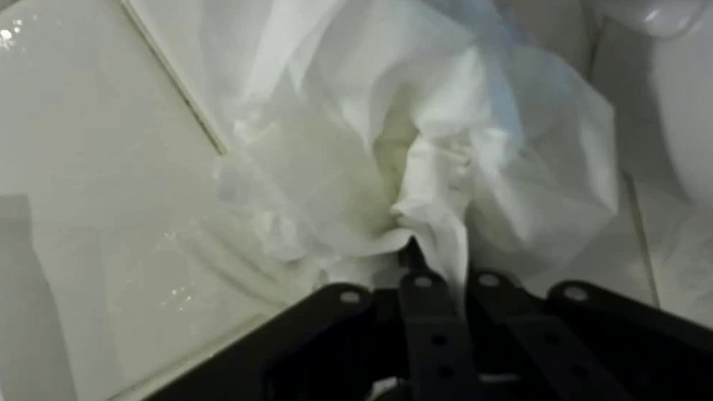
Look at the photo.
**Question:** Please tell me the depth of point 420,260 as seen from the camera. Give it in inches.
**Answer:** 5.6in

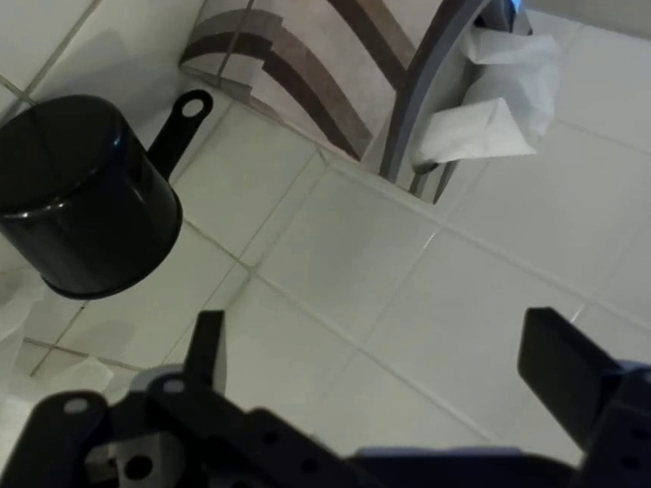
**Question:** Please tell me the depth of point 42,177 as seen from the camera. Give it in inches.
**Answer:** 8.6in

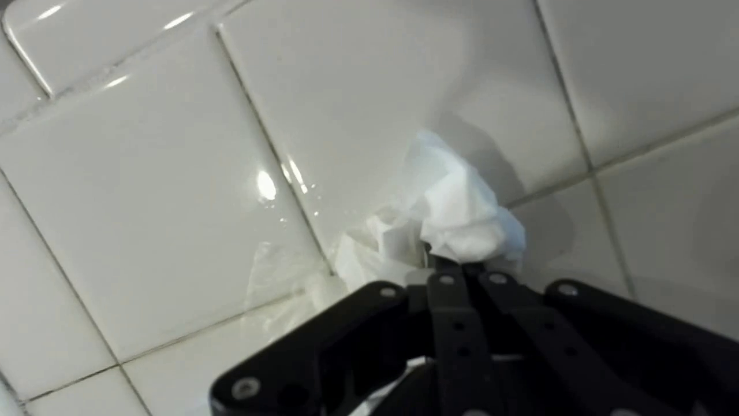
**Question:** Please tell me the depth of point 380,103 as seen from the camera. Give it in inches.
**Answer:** 6.4in

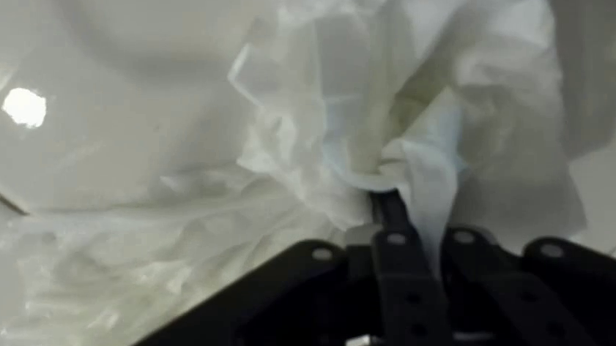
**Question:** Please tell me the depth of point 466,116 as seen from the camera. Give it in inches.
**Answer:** 5.6in

